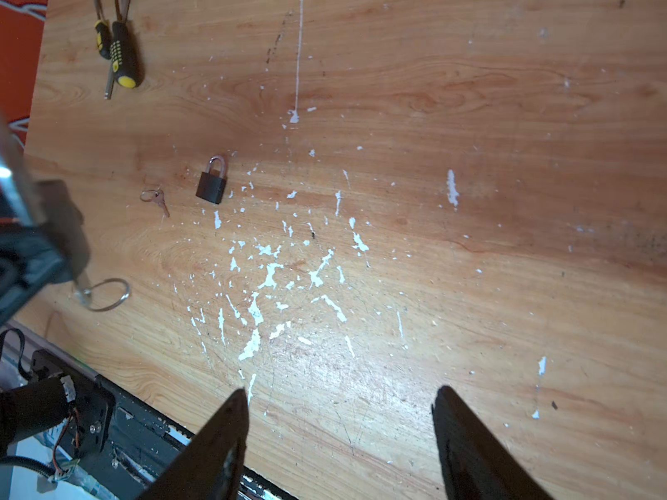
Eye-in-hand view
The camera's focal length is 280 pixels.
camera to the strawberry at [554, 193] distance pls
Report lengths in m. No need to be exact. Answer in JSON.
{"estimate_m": null}
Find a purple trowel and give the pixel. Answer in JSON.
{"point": null}
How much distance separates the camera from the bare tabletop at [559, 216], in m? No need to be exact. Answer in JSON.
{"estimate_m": 0.20}
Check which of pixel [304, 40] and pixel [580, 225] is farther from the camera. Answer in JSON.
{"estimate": "pixel [304, 40]"}
